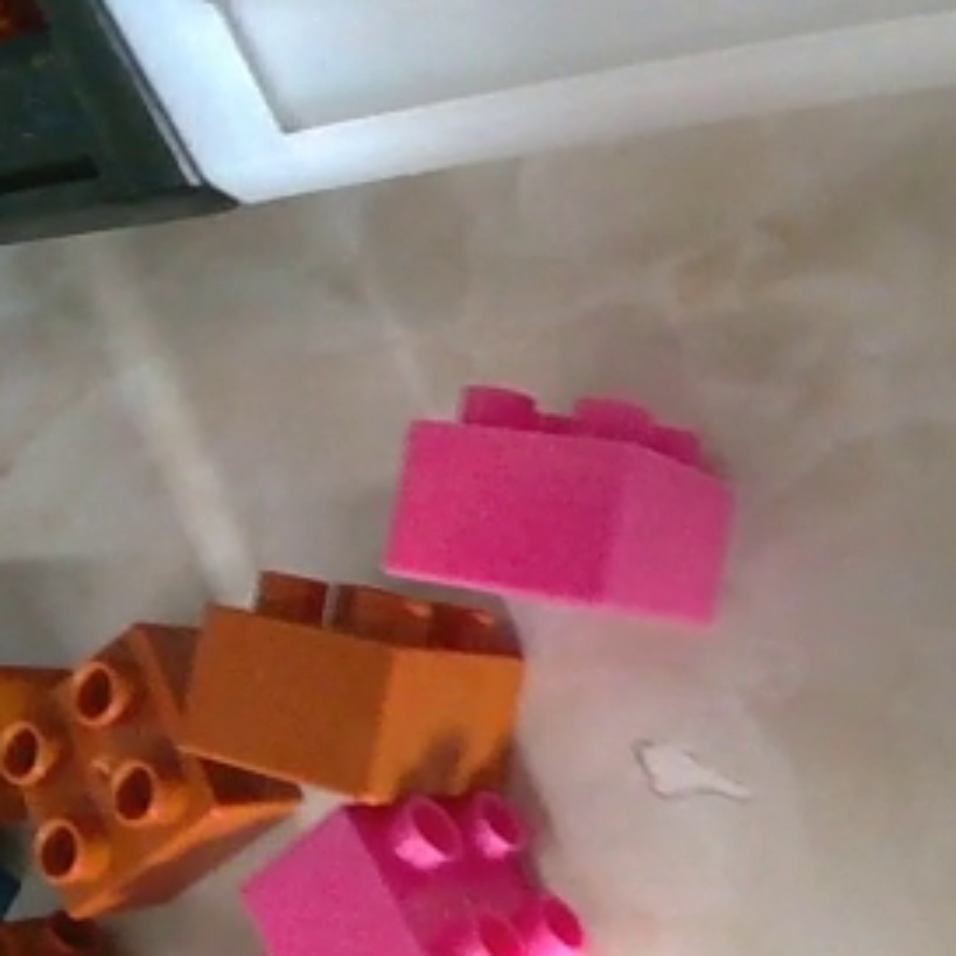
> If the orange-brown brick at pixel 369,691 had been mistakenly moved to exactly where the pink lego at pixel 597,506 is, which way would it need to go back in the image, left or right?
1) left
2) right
1
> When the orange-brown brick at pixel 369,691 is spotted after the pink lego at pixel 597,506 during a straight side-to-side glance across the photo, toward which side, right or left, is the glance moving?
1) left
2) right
1
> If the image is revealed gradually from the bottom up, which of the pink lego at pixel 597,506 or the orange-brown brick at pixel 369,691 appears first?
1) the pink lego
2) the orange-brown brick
2
